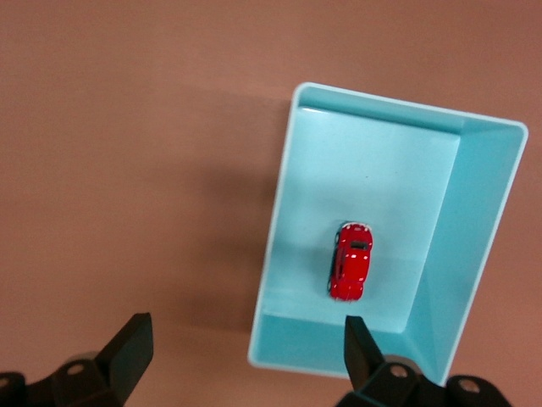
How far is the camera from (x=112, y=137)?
0.421m

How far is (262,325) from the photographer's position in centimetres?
45.0

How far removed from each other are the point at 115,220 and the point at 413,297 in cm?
43.4

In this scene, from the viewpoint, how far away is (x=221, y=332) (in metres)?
0.479

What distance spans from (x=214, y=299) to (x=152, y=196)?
0.169 m

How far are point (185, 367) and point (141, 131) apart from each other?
1.140ft

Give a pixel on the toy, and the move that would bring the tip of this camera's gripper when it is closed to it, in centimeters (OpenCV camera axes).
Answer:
(351, 262), offset (11.3, 1.5, 26.1)

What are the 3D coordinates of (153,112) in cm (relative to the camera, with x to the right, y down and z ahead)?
(-15.2, -11.8, 41.5)

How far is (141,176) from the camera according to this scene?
0.432 metres

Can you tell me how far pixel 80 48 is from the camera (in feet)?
1.308

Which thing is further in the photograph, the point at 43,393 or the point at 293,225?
the point at 293,225

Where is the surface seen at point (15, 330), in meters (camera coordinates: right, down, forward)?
(-0.374, 0.182, 0.472)

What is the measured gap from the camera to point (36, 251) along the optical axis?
0.449 m

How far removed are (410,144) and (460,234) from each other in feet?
0.424

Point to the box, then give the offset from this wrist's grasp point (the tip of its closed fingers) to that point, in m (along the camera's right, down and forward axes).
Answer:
[474, 255], offset (0.242, -0.002, 0.209)

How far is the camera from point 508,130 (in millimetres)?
348

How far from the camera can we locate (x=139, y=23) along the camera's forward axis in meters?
0.394

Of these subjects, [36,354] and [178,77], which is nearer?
[178,77]
